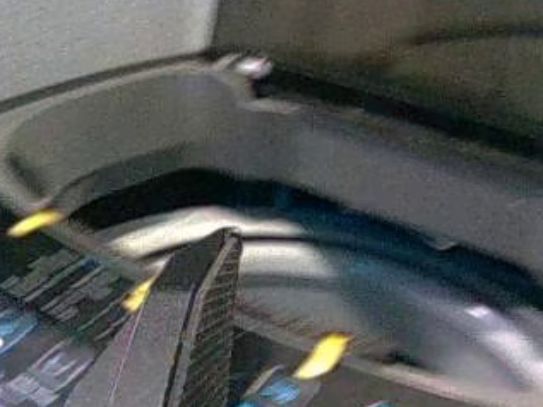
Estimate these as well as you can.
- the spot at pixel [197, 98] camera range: 59 centimetres.
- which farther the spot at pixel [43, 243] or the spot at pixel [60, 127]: The spot at pixel [60, 127].
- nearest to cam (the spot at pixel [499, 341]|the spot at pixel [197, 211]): The spot at pixel [499, 341].
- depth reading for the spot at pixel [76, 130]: 50 centimetres.
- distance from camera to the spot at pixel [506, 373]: 53 centimetres.
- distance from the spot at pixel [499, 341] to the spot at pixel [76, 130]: 36 centimetres.
